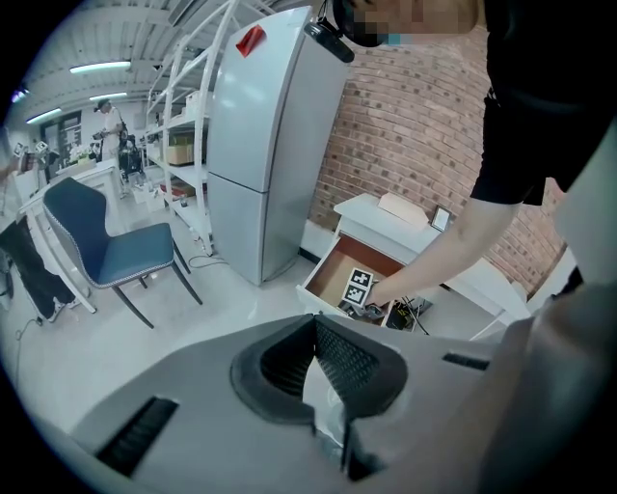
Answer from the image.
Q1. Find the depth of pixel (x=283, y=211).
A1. 82.0 cm.

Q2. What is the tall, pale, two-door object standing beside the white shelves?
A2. A refrigerator.

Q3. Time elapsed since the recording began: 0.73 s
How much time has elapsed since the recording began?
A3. 0.73 s

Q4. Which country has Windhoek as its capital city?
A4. Windhoek is the capital city of Namibia.

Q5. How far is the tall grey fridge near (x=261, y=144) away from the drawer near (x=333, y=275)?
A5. 60.4 cm.

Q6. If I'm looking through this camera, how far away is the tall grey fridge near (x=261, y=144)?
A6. 48.7 cm.

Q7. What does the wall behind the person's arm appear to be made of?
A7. It appears to be made of brick, or of a covering with a brick pattern.

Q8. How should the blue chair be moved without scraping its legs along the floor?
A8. It should be lifted clear of the floor with a firm grip on its frame and set down gently.

